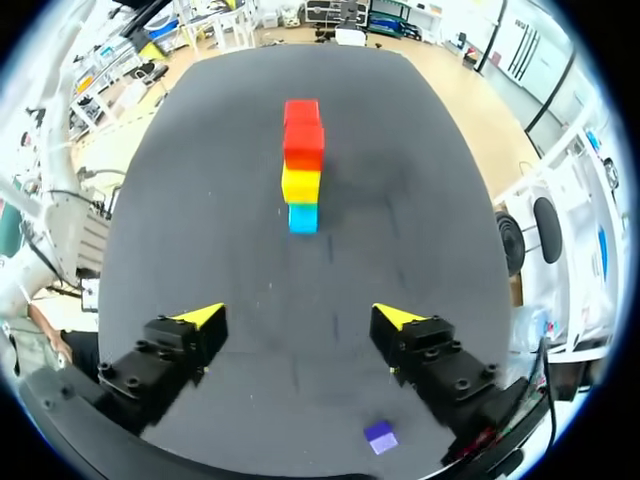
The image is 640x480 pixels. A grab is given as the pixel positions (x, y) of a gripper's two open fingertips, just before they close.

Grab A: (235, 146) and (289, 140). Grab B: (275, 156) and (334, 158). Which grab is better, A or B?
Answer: B

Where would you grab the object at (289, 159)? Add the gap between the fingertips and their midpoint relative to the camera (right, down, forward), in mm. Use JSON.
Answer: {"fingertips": [[275, 151], [334, 152]], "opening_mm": 53, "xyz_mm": [-2, -74, 181]}

